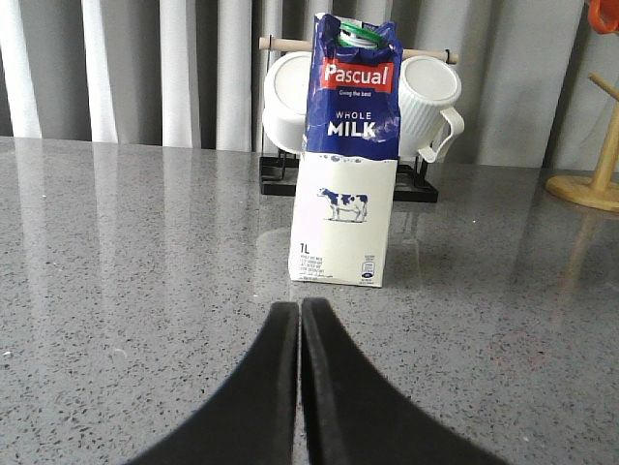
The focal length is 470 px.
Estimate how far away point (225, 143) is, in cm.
75.9
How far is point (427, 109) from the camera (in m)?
0.524
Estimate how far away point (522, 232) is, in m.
0.527
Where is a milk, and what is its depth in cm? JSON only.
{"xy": [344, 165], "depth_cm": 33.5}
